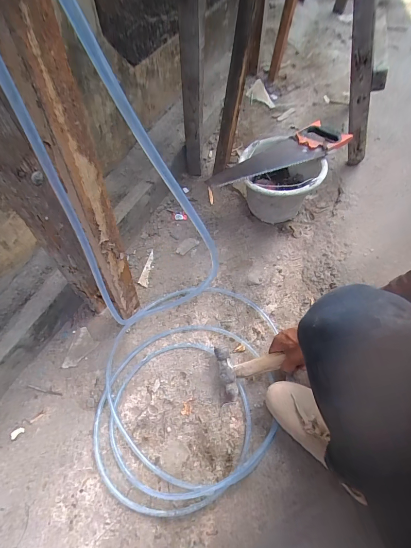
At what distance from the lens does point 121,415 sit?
63.7 centimetres

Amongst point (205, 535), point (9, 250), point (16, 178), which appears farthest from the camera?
point (9, 250)

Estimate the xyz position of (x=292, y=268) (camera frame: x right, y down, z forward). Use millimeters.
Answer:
(254, -17, 870)

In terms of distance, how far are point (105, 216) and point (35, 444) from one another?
19.40 inches

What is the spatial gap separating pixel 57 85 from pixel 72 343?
0.598 meters

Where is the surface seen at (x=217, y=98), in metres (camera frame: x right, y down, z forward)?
(0.051, -0.736, 1.241)

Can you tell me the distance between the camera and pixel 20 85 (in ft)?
0.910

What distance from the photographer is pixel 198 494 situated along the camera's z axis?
0.553 metres

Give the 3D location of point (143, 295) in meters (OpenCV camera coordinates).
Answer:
(-0.172, 0.061, 0.828)

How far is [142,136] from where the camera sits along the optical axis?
0.798ft

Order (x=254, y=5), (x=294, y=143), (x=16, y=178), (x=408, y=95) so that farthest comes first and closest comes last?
(x=408, y=95) → (x=294, y=143) → (x=254, y=5) → (x=16, y=178)

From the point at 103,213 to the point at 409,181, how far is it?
1092mm

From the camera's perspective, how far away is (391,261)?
80.3 cm

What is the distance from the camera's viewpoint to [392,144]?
1168mm

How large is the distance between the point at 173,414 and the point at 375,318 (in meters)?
0.518

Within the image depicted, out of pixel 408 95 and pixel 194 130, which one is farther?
pixel 408 95

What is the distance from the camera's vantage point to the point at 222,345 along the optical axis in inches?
29.20

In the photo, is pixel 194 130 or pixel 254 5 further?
pixel 194 130

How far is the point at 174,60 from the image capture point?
1018 millimetres

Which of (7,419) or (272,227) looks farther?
(272,227)

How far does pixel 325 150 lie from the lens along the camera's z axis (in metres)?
0.880

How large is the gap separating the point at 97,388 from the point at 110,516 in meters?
0.241

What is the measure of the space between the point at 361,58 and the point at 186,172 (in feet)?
2.002
